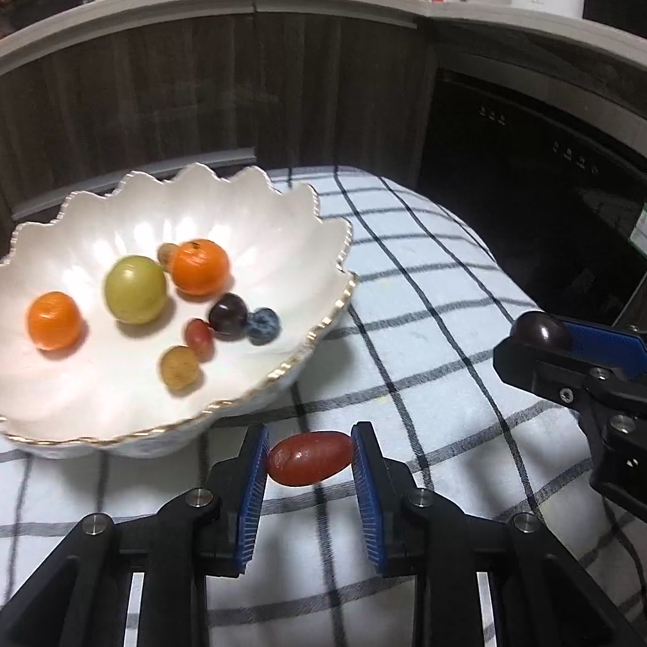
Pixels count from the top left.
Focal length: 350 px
With the camera turned upside down around its lens axis, which side of the oblong reddish-brown fruit seen at x=308, y=458 would the small tan round fruit seen at x=177, y=367 be on, left or right?
(a) right
(b) left
a
Sliding a ruler held flat across the picture from its top edge downward, which of the oblong reddish-brown fruit seen at x=308, y=458 or the blueberry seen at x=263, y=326 does the ruler reach first?
(a) the oblong reddish-brown fruit
(b) the blueberry
b
To move the view from the oblong reddish-brown fruit seen at x=308, y=458 over to the small tan round fruit seen at x=177, y=367, should the frame pan left or right?
(a) left
(b) right
a
Suppose a lens blur is added that grows stronger with distance from the camera. Which of the small tan round fruit seen at x=177, y=367 or the oblong reddish-brown fruit seen at x=308, y=458 would be less blurred?
(a) the oblong reddish-brown fruit
(b) the small tan round fruit
a
Moving the oblong reddish-brown fruit seen at x=308, y=458 and the blueberry only sideways so that one eclipses the other as seen from the camera, which gets eclipsed, the blueberry or the oblong reddish-brown fruit seen at x=308, y=458?
(a) the oblong reddish-brown fruit
(b) the blueberry
b
